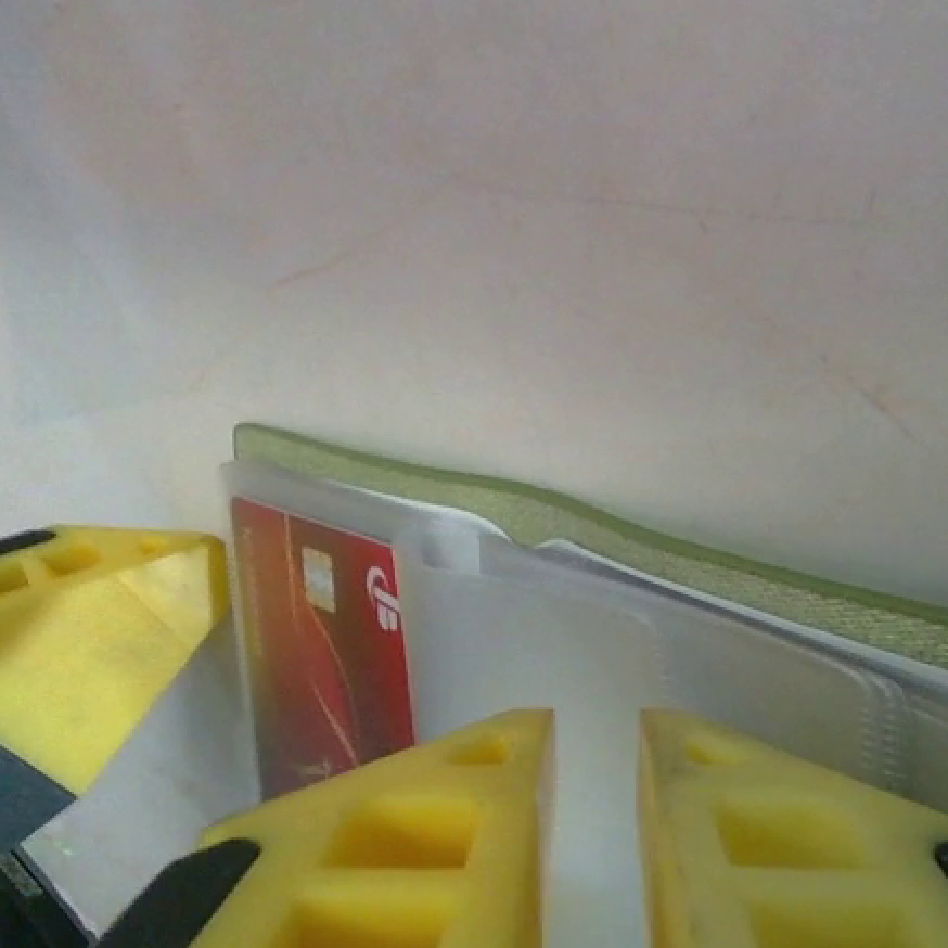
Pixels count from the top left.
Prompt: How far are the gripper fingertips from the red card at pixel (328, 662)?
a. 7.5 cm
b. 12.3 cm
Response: a.

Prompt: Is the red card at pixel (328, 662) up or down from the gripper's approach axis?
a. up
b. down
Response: b.

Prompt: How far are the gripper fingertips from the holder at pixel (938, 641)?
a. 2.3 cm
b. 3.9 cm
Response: b.

